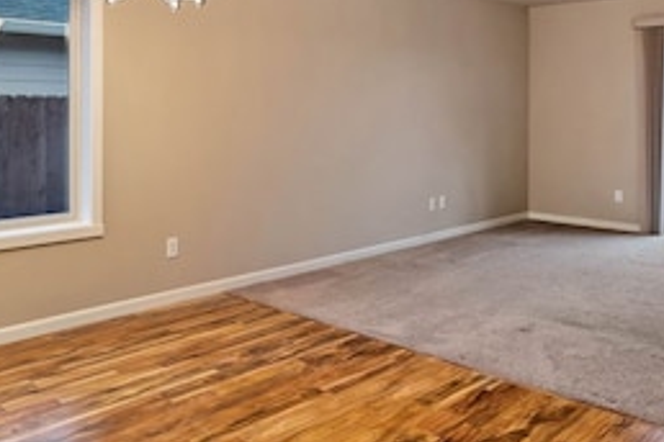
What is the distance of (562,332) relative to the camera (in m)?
4.01

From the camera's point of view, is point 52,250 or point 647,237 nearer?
point 52,250

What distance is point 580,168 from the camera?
7.28 m

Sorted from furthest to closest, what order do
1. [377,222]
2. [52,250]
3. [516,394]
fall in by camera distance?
[377,222] > [52,250] > [516,394]

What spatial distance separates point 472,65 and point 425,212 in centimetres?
157

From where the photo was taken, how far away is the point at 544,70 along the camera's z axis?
7.39m

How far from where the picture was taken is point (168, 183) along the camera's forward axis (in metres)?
4.41

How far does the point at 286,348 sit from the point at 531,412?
132 cm

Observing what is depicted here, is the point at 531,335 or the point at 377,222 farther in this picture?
the point at 377,222

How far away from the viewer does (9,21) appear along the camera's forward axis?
3.76m

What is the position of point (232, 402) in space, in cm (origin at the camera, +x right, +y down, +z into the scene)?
(-43, 77, 315)

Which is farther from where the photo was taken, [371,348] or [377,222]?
[377,222]

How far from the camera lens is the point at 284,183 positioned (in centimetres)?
511

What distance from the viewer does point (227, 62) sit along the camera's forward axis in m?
4.57

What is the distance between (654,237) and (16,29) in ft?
19.0

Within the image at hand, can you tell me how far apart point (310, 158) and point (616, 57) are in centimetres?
364

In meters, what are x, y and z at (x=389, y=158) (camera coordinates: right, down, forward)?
(0.51, -0.58, 5.95)

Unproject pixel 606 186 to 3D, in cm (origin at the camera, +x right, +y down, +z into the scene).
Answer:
(285, -40, 713)

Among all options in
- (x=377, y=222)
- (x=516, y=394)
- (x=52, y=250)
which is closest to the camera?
(x=516, y=394)

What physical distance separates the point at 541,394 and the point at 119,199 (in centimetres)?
260

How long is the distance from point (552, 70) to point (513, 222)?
1.71 metres

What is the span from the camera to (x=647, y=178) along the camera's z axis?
22.1 ft

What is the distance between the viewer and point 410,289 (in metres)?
4.90
